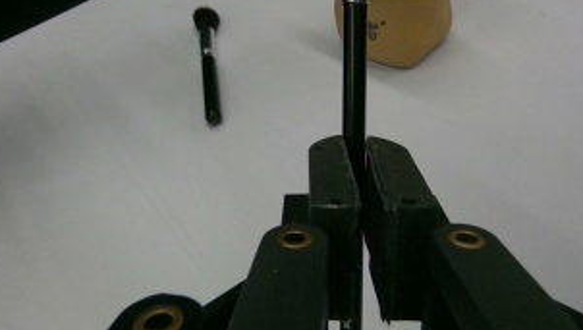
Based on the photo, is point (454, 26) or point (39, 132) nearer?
point (454, 26)

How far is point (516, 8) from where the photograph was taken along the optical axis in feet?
1.008

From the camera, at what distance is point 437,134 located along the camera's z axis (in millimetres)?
248

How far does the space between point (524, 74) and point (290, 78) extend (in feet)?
0.531

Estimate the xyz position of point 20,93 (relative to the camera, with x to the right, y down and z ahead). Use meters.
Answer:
(-0.243, -0.065, 0.388)

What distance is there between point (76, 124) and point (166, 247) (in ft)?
0.520

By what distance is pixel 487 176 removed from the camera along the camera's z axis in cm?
22.2

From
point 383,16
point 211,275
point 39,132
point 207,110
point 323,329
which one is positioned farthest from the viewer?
point 39,132

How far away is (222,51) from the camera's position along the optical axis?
0.360 metres

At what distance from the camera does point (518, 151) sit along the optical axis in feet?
0.744

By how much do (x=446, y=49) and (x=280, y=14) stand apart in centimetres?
15.7

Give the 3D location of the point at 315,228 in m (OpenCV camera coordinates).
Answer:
(0.004, 0.011, 0.073)

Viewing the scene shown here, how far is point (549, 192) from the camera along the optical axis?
207 mm

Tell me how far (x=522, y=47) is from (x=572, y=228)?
0.144 meters

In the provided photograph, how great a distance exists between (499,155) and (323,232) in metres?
0.194

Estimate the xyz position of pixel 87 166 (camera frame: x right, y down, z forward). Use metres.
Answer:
(-0.142, 0.001, 0.302)

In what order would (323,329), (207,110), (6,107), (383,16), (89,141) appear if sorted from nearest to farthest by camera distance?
(323,329), (383,16), (207,110), (89,141), (6,107)

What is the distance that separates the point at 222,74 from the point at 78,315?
0.195 meters

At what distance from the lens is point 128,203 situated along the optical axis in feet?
0.888

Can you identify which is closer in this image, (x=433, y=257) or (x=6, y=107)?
(x=433, y=257)

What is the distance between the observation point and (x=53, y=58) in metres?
0.418

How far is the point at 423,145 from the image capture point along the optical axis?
0.245 meters

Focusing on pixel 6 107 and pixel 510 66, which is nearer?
pixel 510 66
